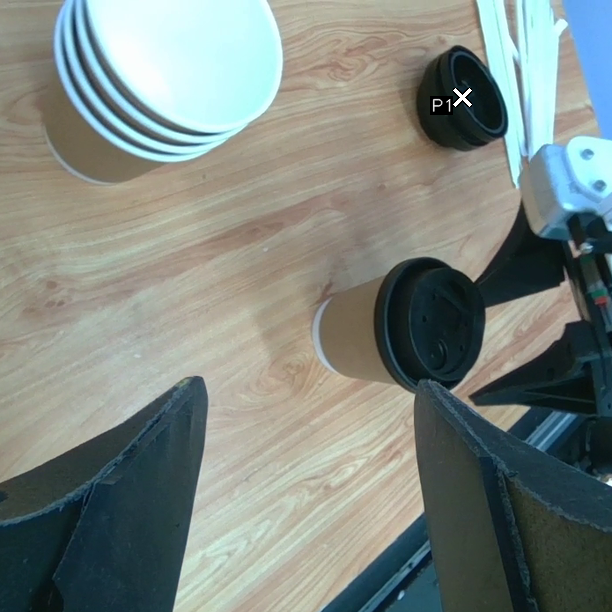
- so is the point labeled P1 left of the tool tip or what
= No.
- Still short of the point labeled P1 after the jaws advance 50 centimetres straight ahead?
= No.
